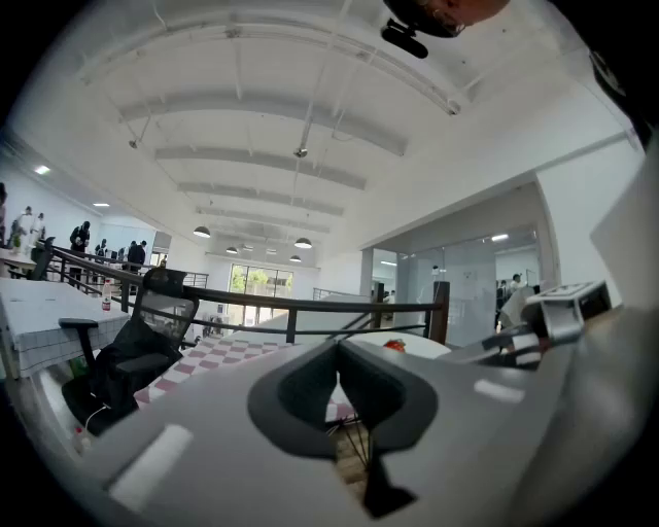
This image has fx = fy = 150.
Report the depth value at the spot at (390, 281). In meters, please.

The spot at (390, 281) sits about 4.810 meters away.

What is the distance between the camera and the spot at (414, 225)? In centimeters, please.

Around 222.3 centimeters.

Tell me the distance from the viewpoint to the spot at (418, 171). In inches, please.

Approximately 78.0 inches.

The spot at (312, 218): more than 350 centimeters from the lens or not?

yes

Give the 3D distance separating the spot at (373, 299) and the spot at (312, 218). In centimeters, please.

roughly 356.1 centimeters

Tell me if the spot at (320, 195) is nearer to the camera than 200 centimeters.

no

